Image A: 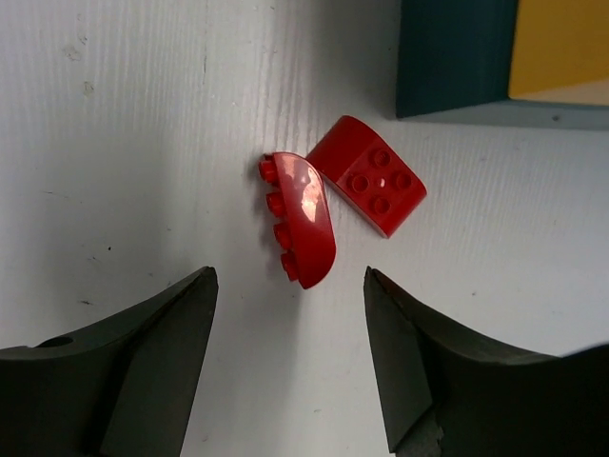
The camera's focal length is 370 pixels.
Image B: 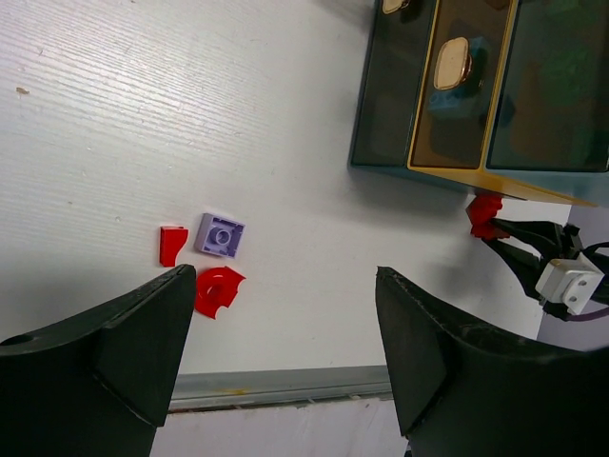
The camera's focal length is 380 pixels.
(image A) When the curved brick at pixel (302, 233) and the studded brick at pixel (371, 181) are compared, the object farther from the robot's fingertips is the studded brick.
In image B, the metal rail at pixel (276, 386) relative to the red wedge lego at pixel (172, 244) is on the right.
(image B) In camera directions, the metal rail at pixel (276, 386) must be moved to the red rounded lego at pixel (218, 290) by 0.048 metres to the left, 0.115 metres up and 0.071 metres back.
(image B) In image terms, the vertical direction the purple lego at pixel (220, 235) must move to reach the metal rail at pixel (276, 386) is down.
